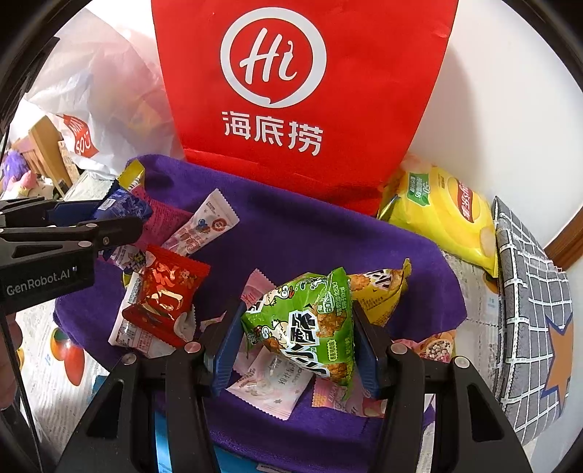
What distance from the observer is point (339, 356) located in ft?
0.288

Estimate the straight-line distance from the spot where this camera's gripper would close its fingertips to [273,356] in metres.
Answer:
0.043

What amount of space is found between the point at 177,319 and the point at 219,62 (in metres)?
0.197

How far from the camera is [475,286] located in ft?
0.650

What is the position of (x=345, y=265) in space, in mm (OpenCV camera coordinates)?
(44, 16, 198)

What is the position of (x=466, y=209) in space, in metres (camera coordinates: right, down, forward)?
(0.198, -0.045, 0.204)

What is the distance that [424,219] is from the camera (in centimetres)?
20.0

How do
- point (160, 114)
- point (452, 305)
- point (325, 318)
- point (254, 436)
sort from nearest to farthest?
point (325, 318)
point (254, 436)
point (452, 305)
point (160, 114)

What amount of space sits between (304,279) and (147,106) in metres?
0.268

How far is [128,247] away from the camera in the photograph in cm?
15.2

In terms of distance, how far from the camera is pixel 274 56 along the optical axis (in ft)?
0.366

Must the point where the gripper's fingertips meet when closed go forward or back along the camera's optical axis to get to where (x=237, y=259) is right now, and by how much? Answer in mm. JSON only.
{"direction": "forward", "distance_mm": 69}

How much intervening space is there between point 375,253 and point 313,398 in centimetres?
13.7

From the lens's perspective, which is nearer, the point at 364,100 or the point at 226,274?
the point at 364,100

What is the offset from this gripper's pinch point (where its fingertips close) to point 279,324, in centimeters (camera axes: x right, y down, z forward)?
(-0.9, -0.3, -3.4)

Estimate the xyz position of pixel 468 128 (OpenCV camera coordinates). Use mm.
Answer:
(223, -154, 194)

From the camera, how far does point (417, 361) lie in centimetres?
6.4

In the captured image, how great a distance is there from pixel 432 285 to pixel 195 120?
0.268 m

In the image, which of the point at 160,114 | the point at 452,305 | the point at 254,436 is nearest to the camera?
the point at 254,436

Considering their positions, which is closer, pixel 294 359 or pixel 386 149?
pixel 294 359

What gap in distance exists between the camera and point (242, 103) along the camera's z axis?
0.500 feet

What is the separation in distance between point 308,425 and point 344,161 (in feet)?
0.679

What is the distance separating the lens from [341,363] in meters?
0.089

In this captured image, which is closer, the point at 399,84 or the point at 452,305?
the point at 399,84

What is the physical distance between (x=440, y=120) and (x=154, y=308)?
1.157 feet

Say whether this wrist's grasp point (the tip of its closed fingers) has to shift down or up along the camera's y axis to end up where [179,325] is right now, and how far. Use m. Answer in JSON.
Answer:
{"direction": "down", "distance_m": 0.019}

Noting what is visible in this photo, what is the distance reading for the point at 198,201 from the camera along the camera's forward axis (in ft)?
0.746
